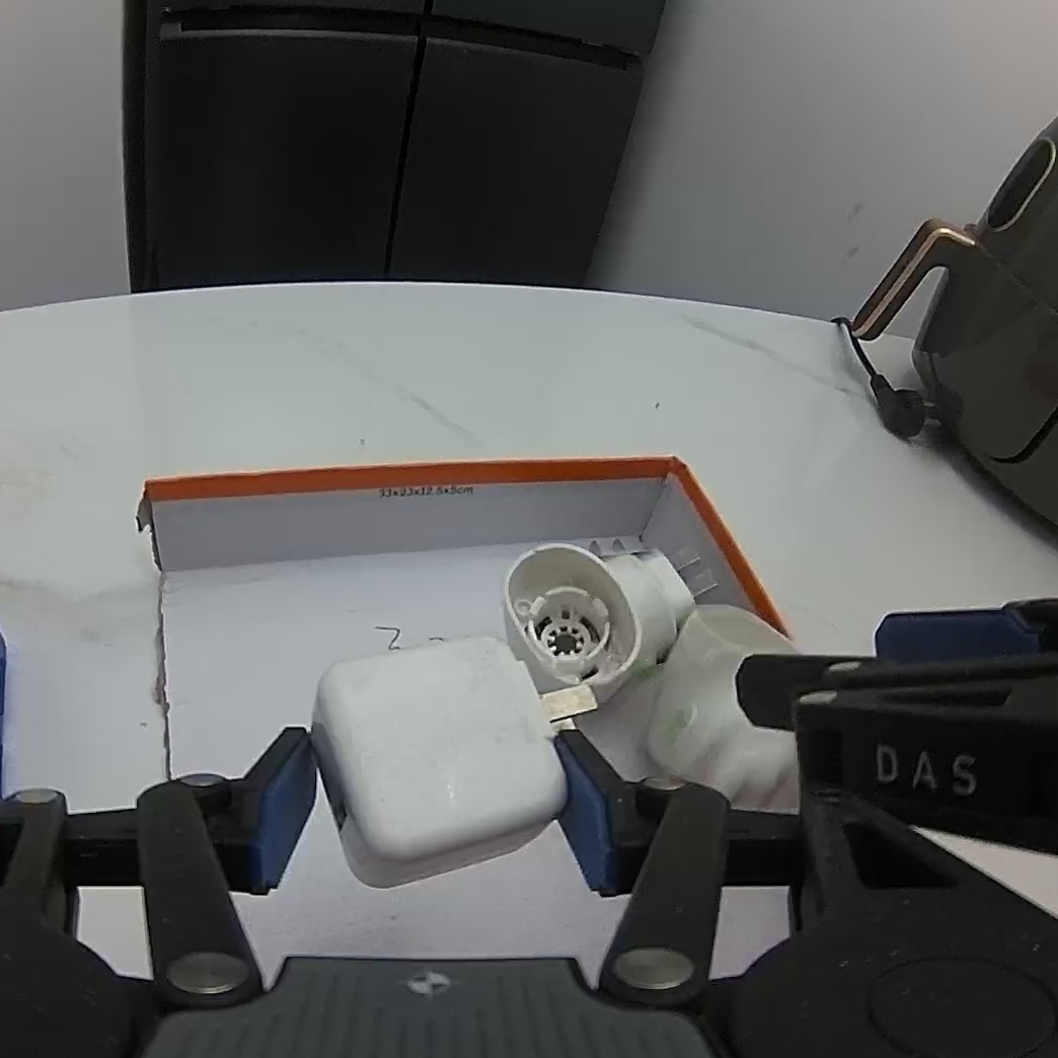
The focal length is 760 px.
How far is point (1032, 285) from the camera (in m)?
0.376
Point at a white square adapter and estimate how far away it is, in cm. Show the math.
Location: (434, 744)
Edges: (432, 643), (489, 858)
Span in pixels = √((489 − 432)² + (858 − 643)²) = 222 px
True span ≈ 4.1 cm
Distance from the camera = focal length × true span / span in pixels = 760 × 4.1 / 222 = 14.0 cm
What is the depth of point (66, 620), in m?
0.279
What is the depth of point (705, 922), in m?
0.068
